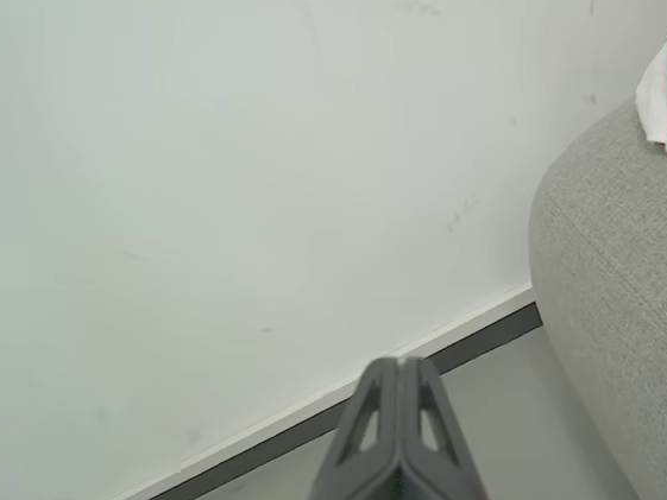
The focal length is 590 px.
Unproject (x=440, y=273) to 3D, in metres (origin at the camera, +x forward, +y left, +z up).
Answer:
(0.752, -0.137, -0.029)

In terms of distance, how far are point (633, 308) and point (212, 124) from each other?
0.504 m

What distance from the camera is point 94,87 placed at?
65.3cm

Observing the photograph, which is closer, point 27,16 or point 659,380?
point 659,380

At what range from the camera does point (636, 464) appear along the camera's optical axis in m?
0.286

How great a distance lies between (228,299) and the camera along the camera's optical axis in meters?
0.765

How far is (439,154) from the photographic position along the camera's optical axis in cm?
68.3

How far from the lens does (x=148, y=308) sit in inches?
30.23

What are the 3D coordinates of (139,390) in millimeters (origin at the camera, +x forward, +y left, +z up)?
(824, 270, -195)

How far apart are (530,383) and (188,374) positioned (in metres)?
0.464

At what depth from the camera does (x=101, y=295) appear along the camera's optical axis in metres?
0.759

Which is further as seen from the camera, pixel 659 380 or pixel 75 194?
pixel 75 194

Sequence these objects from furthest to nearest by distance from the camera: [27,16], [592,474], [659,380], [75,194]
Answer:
[75,194], [27,16], [592,474], [659,380]

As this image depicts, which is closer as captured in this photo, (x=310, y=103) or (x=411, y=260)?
(x=310, y=103)

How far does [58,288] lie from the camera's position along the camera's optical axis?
0.754 metres

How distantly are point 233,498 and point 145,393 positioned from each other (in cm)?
21.0

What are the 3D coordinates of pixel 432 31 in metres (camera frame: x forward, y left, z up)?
(0.628, -0.102, 0.224)

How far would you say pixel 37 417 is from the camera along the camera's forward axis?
0.843 metres

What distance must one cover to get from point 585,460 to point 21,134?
2.280 feet

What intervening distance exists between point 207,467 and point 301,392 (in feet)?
0.647

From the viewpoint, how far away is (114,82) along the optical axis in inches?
25.63

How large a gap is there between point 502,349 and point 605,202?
0.484 meters

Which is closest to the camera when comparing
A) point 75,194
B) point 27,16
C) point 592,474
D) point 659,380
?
point 659,380
